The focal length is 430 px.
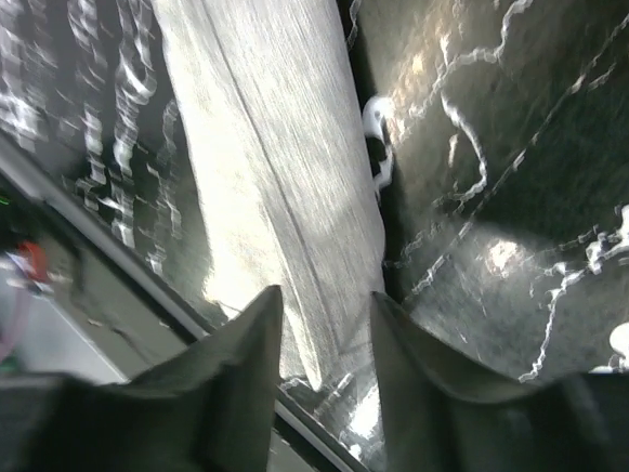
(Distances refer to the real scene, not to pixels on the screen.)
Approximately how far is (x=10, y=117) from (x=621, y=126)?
429 mm

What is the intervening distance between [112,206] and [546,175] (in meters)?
0.293

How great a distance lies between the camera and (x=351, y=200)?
179 mm

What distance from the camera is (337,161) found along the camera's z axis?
0.576ft

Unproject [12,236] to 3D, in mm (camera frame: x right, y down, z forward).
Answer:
(-282, 1, 400)

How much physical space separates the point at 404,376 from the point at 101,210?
1.047 feet

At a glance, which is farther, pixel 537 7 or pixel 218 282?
pixel 218 282

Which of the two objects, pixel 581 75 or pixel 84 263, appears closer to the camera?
pixel 581 75

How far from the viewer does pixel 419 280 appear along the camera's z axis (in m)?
0.195

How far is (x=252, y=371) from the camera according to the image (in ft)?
0.308

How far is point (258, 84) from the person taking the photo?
0.173 metres

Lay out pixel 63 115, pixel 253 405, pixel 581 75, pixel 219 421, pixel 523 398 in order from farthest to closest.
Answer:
pixel 63 115 → pixel 581 75 → pixel 253 405 → pixel 219 421 → pixel 523 398

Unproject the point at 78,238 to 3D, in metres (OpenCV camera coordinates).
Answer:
(-0.207, 0.002, 0.376)

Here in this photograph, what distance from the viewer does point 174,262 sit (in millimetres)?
303

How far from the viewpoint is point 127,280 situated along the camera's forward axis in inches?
14.10

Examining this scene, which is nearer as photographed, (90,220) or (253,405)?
(253,405)

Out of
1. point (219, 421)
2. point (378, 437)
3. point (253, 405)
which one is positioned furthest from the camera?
point (378, 437)

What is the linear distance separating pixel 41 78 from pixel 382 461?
13.94 inches

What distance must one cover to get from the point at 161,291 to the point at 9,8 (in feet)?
0.743

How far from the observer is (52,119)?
0.326 meters

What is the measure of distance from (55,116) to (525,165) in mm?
326

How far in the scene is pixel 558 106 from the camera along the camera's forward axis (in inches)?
5.49

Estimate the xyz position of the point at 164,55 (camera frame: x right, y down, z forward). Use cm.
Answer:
(-8.2, -9.9, 23.5)
